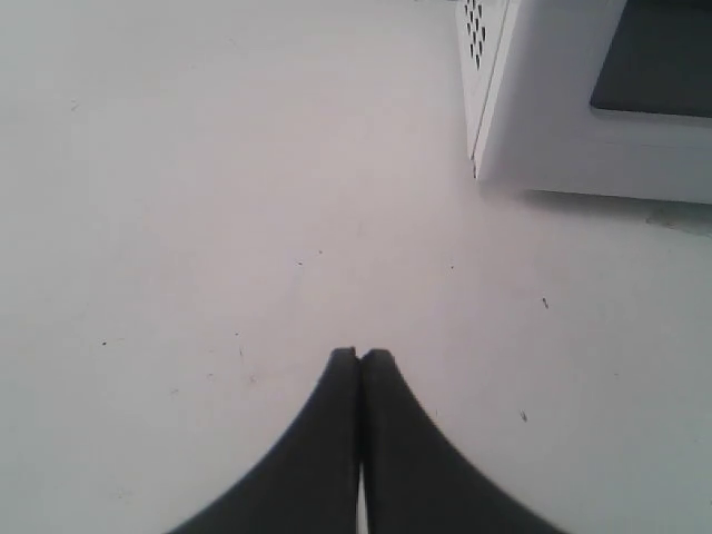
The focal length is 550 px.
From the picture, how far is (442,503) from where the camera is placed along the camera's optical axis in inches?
2.55

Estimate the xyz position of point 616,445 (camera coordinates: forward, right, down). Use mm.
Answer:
(246, 117, 90)

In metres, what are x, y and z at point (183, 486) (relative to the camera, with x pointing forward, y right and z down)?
(0.224, -0.069, 0.099)

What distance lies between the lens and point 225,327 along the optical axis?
285mm

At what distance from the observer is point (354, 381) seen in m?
0.099

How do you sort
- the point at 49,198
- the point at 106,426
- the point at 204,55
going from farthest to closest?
1. the point at 204,55
2. the point at 49,198
3. the point at 106,426

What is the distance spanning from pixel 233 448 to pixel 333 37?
0.456 meters

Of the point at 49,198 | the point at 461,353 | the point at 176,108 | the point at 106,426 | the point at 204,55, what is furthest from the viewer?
the point at 204,55

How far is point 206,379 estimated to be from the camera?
262 millimetres

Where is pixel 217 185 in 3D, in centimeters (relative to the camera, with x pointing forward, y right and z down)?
(37.7, -9.4, -3.9)

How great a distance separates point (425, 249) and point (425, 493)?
0.901 ft

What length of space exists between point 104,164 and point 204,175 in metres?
0.072

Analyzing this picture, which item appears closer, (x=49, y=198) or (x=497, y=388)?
(x=497, y=388)

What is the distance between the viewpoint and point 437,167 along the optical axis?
1.330 ft

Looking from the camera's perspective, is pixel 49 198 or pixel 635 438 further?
pixel 49 198

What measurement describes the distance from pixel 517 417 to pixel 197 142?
29.6cm

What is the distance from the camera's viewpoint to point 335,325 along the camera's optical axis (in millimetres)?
290

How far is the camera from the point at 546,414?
0.840 ft

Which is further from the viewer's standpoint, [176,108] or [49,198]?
[176,108]

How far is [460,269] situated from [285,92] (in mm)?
246

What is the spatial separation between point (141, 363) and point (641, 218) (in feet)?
1.063

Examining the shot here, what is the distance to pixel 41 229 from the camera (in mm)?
335

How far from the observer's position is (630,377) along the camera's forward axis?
0.274 metres
